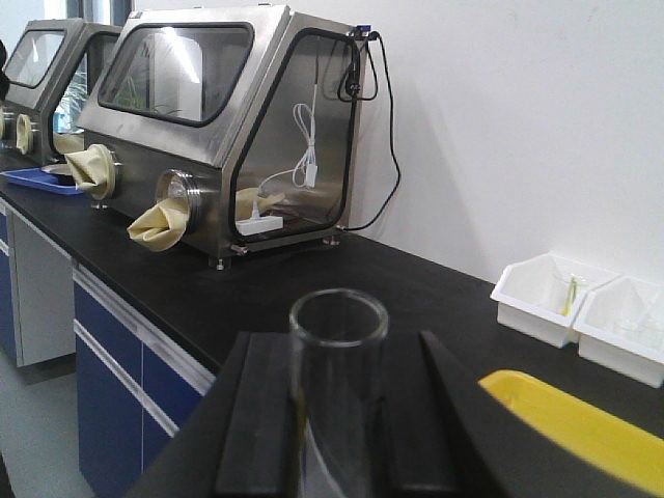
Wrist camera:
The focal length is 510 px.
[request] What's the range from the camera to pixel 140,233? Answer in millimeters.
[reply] About 1181 mm
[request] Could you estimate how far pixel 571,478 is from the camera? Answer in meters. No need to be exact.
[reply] About 0.07 m
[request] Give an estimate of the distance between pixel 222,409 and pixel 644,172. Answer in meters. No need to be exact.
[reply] About 1.13 m
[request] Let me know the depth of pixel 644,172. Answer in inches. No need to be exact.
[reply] About 40 in
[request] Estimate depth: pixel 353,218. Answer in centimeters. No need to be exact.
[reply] About 158 cm
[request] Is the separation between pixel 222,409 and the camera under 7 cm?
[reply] No
